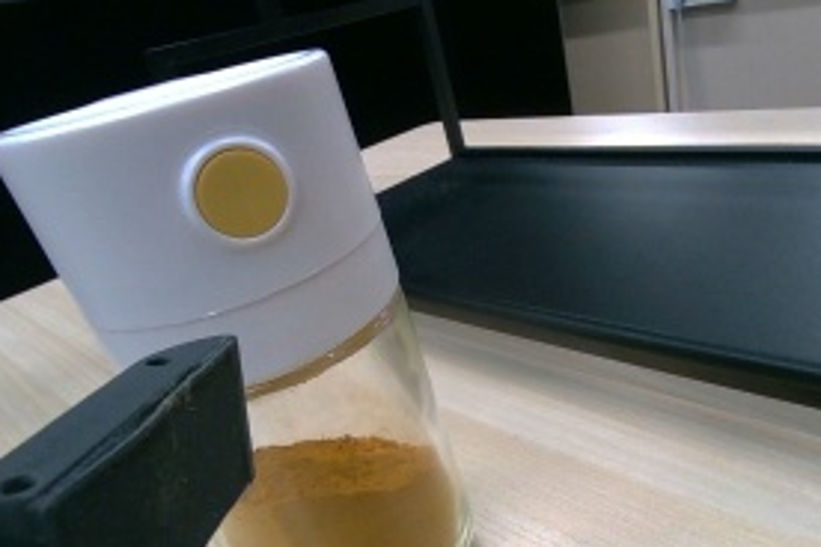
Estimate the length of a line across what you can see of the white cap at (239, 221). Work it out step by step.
Real span ≈ 3.5 cm
Edge pixels: (63, 279), (366, 181)
Apparent span = √((366 - 63)² + (279 - 181)²) = 318 px
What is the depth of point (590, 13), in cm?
154.5
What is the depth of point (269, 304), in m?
0.072
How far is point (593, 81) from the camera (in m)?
1.633
